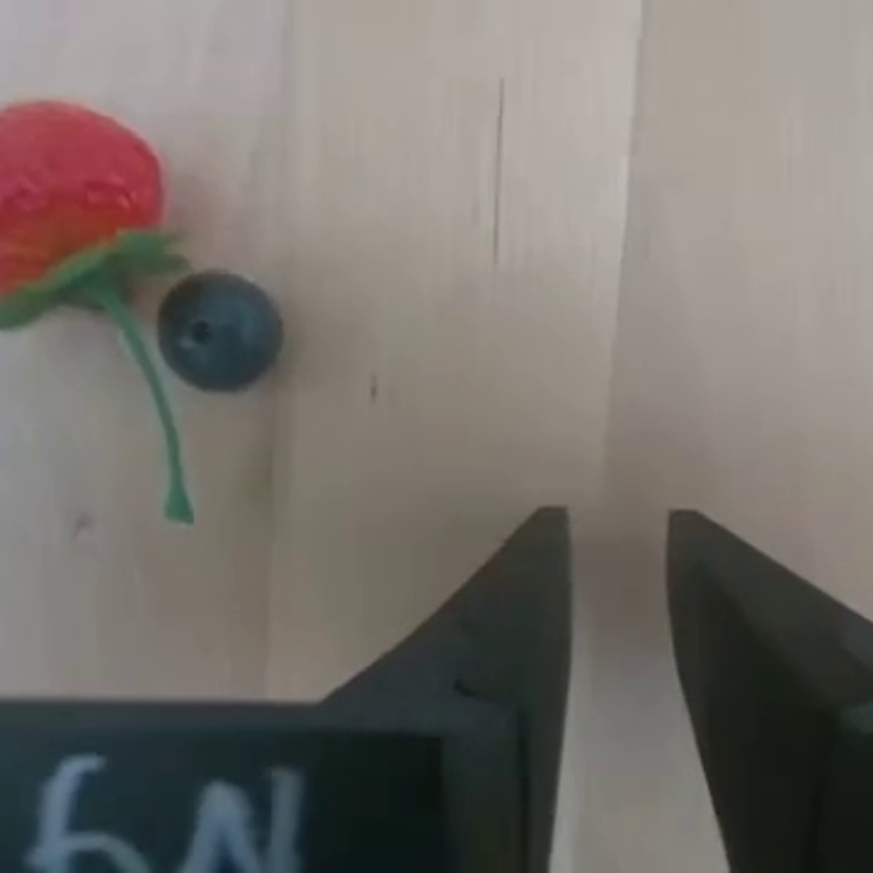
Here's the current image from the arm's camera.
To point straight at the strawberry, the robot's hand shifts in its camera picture up.
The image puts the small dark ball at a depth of ten centimetres.
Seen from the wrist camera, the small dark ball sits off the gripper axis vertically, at three centimetres up.
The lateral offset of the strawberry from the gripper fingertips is seven centimetres to the left.
